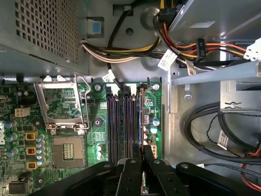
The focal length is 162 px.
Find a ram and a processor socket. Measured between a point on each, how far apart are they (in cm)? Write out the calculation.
Ram: at (142, 118), depth ≈ 19.5 cm
Processor socket: at (67, 151), depth ≈ 20.2 cm
Gap across the image ≈ 10.3 cm
Depth gap = 20.2 − 19.5 = 0.7 cm
Straight-line distance = √(gap across the image² + depth gap²) = √(10.3² + 0.7²) = 10.3 cm
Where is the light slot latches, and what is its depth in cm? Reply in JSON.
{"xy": [130, 86], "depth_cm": 18.1}
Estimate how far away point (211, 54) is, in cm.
20.0
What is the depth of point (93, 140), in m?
0.20
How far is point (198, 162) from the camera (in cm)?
21.7
